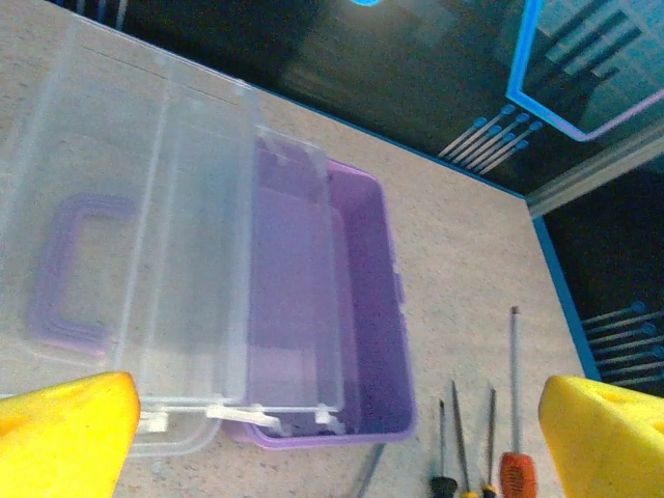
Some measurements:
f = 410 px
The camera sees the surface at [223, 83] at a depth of 302 mm.
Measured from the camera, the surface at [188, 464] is 296 mm away.
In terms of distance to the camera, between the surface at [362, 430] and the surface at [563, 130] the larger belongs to the surface at [563, 130].
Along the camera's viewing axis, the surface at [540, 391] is 566 mm out.
